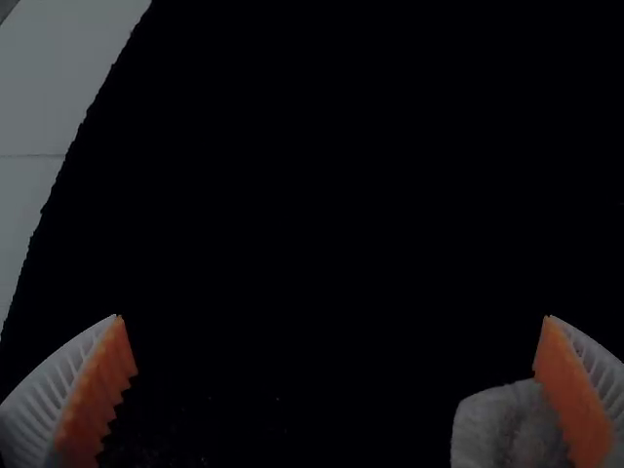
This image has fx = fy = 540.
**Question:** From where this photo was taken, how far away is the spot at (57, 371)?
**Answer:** 9.2 centimeters

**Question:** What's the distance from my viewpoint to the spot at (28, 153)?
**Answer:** 29.3 centimeters

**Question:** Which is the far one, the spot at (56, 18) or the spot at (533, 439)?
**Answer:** the spot at (56, 18)

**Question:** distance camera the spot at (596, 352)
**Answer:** 9.3 centimeters

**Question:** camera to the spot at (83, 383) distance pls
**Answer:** 9.2 centimeters

